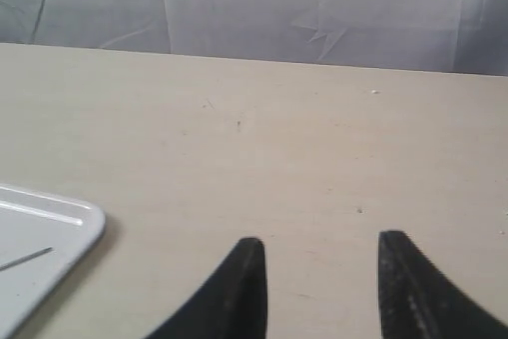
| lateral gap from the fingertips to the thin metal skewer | 21 centimeters left |
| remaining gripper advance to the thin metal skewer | 20 centimeters |
